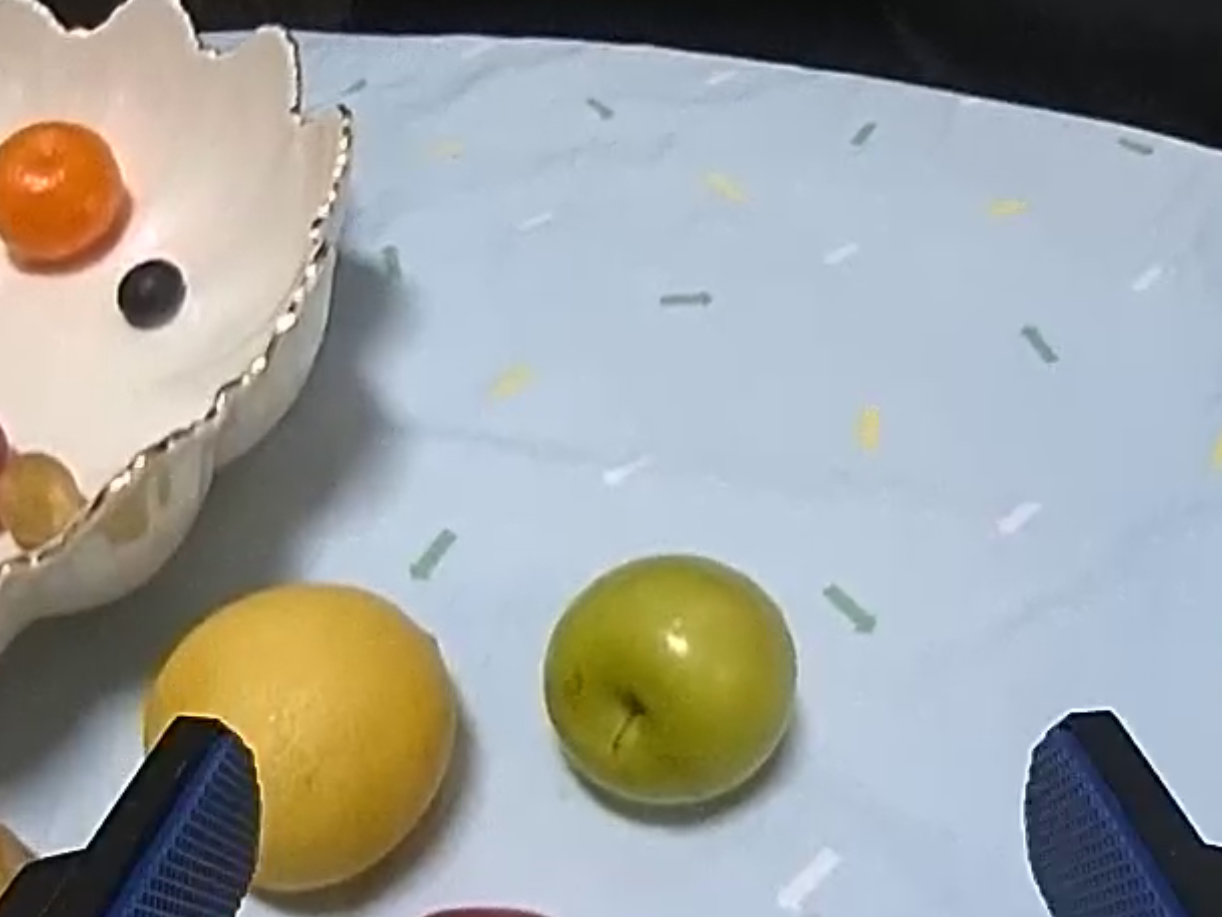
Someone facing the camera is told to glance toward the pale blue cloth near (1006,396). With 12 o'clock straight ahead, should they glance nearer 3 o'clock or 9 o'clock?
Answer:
9 o'clock
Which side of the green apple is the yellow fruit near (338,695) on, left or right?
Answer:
left
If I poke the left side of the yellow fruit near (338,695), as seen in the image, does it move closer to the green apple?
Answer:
yes
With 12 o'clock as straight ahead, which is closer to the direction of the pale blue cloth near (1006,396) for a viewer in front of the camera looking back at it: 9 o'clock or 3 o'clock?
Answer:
9 o'clock
